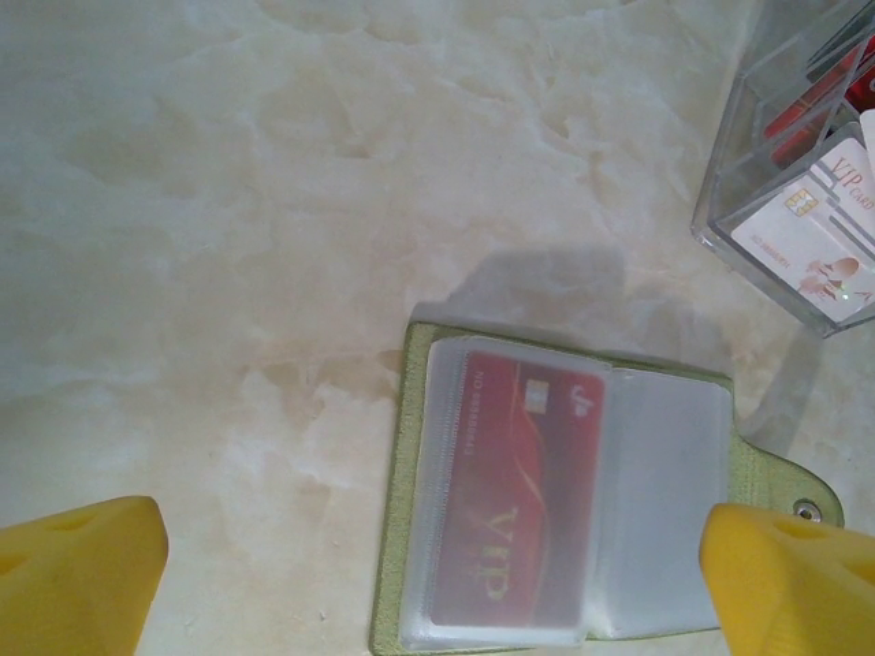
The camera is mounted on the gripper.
Viewing this image upside down (turned, not mirrored), which side of the red credit card at (514, 536) is the white VIP card at (812, 233) on, left or right? -> left
If a text caption were centered exactly between the white VIP card at (812, 233) and the red credit card at (514, 536), on which side of the caption would the white VIP card at (812, 233) be: left or right? -> right
